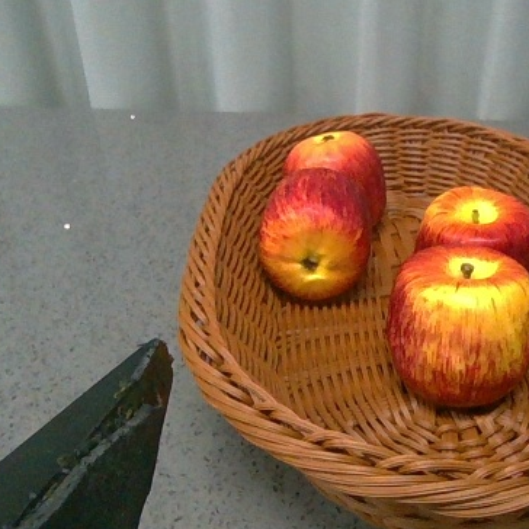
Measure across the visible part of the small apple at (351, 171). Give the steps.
Real size ~ 6.5 cm
Edges: (301, 141), (385, 192)
Size in the image = sqrt((385 - 301)**2 + (192 - 141)**2) = 98 px
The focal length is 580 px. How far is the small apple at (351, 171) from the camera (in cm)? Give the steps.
Distance from the camera = focal length * real size / size in the image = 580 * 6.5 / 98 = 38.5 cm
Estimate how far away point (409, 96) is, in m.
0.68
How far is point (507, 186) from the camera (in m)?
0.42
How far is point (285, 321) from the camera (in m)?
0.33
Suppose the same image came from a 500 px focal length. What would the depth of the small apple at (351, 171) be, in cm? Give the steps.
Distance from the camera = focal length * real size / size in the image = 500 * 6.5 / 98 = 33.2 cm
